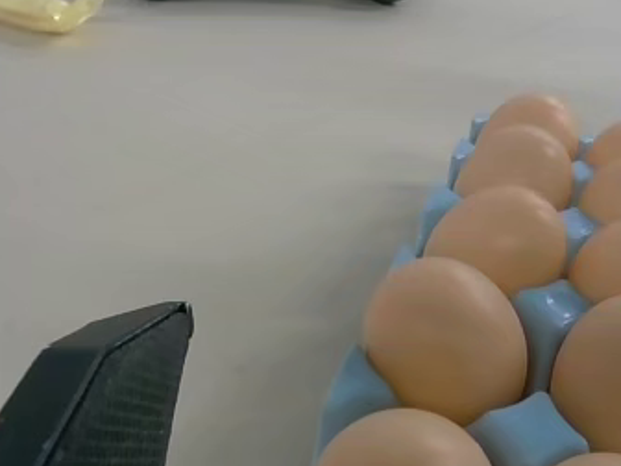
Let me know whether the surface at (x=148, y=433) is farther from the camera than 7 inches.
No.
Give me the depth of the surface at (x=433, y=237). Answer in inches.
6.9 inches.
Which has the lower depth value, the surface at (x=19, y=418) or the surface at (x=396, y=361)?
The surface at (x=19, y=418).
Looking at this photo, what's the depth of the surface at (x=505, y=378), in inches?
5.4 inches.
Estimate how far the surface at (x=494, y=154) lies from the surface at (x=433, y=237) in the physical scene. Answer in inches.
1.7 inches.
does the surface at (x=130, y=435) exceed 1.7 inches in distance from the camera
Yes.
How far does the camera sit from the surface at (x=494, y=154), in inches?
8.1 inches.
